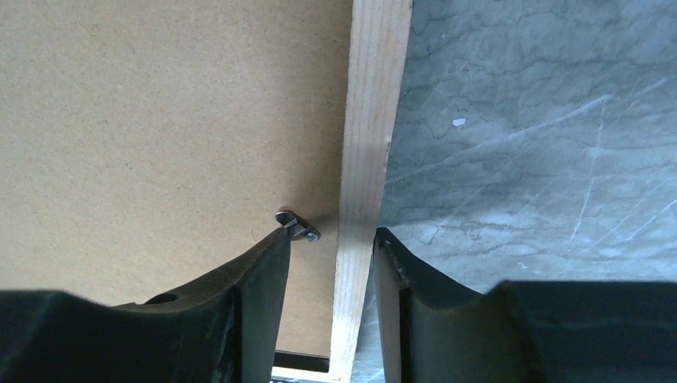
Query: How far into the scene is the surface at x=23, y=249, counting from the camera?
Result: approx. 18.1 cm
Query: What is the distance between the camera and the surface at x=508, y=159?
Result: approx. 12.9 cm
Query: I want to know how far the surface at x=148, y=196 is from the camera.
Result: approx. 14.6 cm
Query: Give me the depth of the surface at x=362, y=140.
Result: approx. 10.7 cm
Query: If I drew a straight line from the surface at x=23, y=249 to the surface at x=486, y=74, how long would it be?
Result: approx. 23.6 cm
